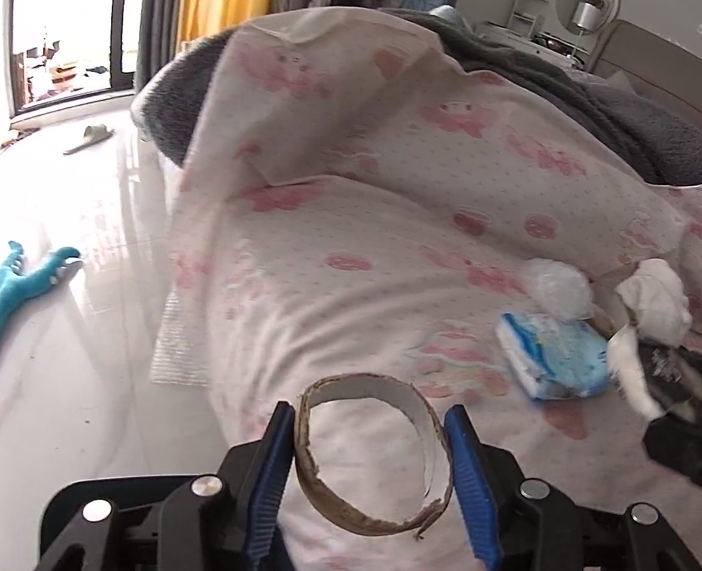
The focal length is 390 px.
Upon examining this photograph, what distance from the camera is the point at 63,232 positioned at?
34.34 inches

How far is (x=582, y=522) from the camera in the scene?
62 mm

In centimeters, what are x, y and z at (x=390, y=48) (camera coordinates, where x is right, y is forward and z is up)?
(3.0, 28.0, 19.7)

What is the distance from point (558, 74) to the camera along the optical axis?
0.41 meters

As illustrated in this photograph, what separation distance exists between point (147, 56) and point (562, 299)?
6.048 feet

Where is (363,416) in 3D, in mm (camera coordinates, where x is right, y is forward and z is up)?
(6, 184, -64)

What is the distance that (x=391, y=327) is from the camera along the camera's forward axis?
0.22 metres

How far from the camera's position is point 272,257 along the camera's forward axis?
0.27m

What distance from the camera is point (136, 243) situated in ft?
2.92

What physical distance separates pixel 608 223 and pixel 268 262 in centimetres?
29.1

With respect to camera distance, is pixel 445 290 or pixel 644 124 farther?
pixel 644 124

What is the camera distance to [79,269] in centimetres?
78.7

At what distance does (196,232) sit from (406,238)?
0.17m

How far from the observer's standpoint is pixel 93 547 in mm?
51

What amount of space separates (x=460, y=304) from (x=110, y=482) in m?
0.31

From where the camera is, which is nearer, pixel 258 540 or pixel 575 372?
pixel 258 540

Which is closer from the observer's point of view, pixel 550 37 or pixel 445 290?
pixel 445 290

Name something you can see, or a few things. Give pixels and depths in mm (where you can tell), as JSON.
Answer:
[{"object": "teal toy", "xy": [4, 306]}, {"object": "pink-patterned quilt", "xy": [372, 248], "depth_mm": 274}, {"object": "torn cardboard ring", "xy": [372, 458]}, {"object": "grey blanket", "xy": [626, 103], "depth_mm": 403}]
